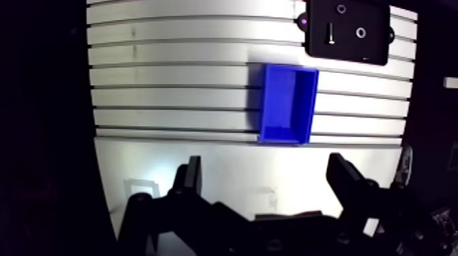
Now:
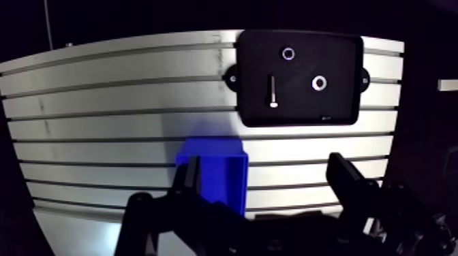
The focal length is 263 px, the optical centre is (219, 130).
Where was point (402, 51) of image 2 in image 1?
[416, 19]
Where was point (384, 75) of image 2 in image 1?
[404, 35]
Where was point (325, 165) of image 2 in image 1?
[364, 98]
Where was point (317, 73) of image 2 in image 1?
[360, 26]
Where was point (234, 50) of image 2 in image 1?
[304, 3]
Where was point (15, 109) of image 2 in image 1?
[101, 36]
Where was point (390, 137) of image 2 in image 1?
[410, 84]
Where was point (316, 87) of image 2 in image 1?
[358, 35]
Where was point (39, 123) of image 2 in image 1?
[127, 48]
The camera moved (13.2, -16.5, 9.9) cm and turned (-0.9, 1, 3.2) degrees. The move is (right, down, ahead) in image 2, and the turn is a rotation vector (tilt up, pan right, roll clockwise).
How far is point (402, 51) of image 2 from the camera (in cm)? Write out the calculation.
In image 1: (416, 19)
Lens distortion: too large to triangulate
Estimated depth ≈ 36.5 cm
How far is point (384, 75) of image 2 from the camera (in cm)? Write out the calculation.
In image 1: (404, 35)
Lens distortion: too large to triangulate
Estimated depth ≈ 38.3 cm
